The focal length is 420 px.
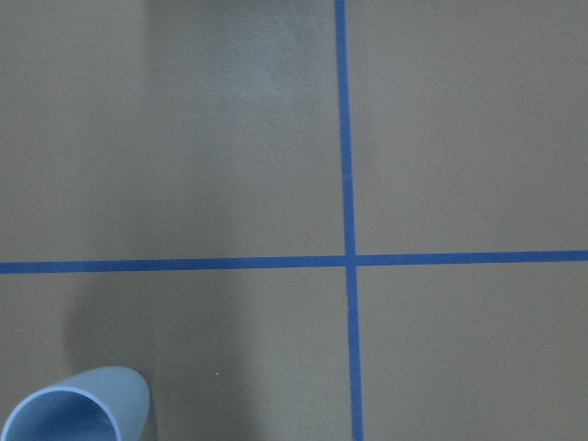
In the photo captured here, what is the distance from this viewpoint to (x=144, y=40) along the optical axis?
0.403 m

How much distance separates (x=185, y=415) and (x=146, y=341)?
7.4 centimetres

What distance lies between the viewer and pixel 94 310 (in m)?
0.380

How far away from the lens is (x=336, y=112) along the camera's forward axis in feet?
1.328

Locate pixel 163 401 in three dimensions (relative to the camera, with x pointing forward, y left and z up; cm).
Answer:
(37.7, 11.6, -16.2)

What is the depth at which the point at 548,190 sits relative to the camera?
0.406m

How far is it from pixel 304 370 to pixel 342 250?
114 millimetres

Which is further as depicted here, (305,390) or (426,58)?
(426,58)

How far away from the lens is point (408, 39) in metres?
0.413

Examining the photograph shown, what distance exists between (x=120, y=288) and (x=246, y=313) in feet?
0.380

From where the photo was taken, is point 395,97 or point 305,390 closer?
point 305,390

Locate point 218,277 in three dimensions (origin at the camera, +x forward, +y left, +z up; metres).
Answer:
(0.387, 0.069, -0.053)

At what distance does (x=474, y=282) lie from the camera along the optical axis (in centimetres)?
39.6

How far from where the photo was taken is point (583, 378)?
392mm

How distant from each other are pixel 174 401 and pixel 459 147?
353 millimetres

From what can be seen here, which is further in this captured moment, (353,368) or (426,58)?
(426,58)

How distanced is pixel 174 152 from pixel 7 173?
0.153 meters

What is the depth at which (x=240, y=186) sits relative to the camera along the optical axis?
1.296 feet

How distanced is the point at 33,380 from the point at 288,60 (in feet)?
1.226

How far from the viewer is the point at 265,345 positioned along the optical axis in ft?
1.260

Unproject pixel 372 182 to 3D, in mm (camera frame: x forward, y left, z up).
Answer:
(400, -74, 35)
